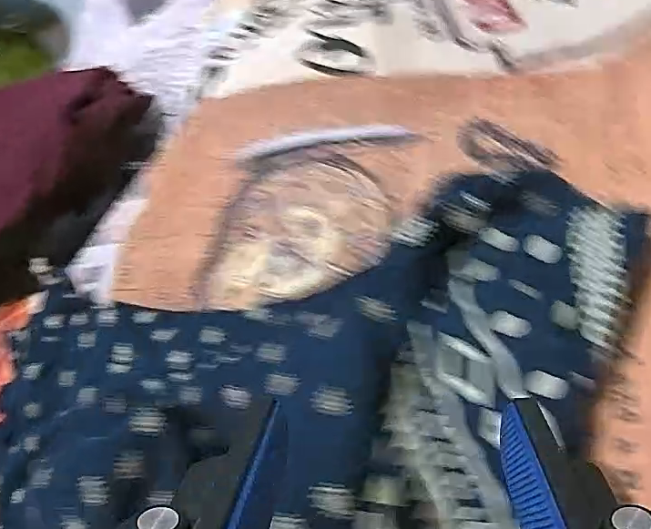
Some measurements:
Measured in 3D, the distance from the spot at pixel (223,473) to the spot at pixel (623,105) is 26.8 cm.
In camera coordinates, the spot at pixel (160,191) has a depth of 41.5 cm.
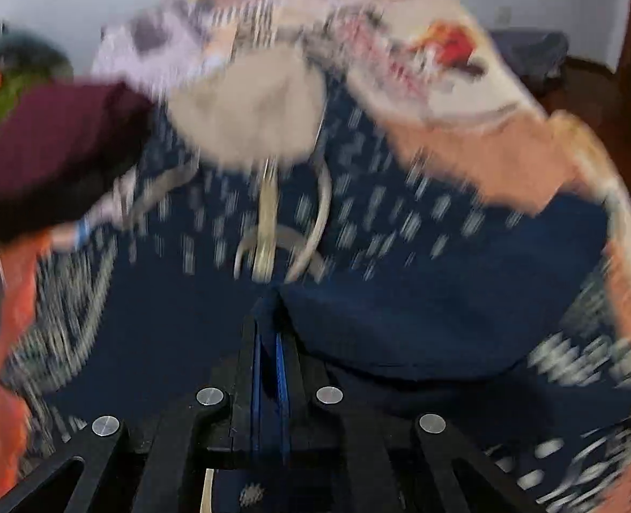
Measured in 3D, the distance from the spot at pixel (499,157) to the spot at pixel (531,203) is 7.9 cm.
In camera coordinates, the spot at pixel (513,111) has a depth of 30.6 cm.
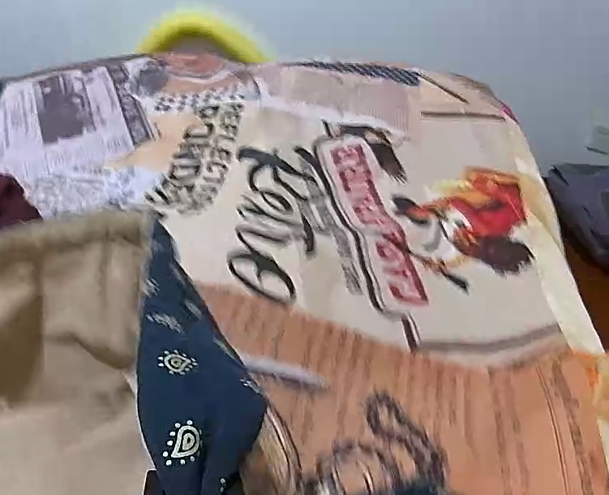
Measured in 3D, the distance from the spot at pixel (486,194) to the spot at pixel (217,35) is 100.8 cm.
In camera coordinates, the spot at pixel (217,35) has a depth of 130.7 cm.
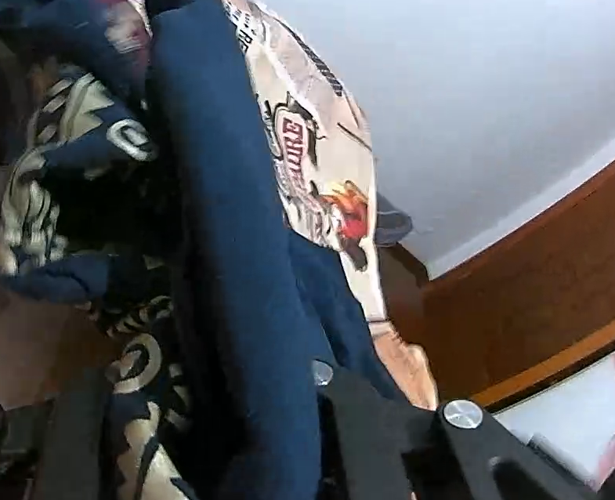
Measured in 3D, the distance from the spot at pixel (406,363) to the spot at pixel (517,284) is 177.1 cm.
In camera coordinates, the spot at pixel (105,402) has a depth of 7.8 cm.
